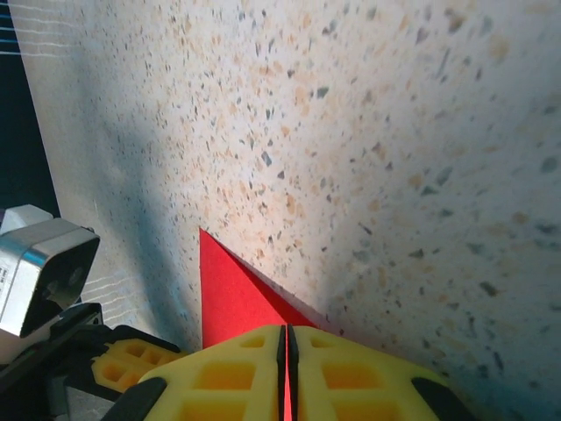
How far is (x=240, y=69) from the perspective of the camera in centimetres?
10.1

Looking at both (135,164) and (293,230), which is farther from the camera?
(135,164)

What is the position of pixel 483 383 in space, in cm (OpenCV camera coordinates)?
(3.8, 3.2, 6.4)

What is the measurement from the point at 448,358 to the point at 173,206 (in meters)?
0.14

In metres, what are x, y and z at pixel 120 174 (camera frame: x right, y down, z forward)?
(-0.109, -0.026, 0.230)

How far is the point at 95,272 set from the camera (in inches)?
16.44

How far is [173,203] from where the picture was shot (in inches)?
6.52

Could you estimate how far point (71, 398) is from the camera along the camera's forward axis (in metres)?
0.15

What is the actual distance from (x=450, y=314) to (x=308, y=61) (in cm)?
6.3

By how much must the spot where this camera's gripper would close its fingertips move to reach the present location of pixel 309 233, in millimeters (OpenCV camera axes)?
(6, -29, 0)

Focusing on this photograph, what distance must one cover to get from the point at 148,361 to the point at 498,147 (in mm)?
189

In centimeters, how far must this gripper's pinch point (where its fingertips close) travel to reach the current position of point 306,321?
1.1

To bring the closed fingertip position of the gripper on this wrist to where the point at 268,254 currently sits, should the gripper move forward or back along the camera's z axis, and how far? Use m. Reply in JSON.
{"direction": "forward", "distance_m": 0.018}

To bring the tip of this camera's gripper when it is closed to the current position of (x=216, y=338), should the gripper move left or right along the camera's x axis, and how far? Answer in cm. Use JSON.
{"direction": "left", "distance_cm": 3.1}

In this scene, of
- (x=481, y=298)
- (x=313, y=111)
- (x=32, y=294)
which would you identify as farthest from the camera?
(x=32, y=294)

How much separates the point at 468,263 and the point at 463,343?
0.02 m

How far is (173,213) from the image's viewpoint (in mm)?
169

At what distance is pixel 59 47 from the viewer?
11.73 inches

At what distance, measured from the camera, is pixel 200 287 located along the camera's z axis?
163 millimetres

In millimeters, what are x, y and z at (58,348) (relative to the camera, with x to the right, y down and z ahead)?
(-111, 67, 169)

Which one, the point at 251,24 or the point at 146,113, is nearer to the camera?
the point at 251,24

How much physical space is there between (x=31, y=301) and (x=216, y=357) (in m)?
0.12

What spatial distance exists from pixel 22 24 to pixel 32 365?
48.5cm

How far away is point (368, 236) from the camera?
78mm

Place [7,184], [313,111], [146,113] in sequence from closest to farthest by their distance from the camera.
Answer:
1. [313,111]
2. [146,113]
3. [7,184]

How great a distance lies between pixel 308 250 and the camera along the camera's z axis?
95 mm

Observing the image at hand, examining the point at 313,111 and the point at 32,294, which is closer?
the point at 313,111
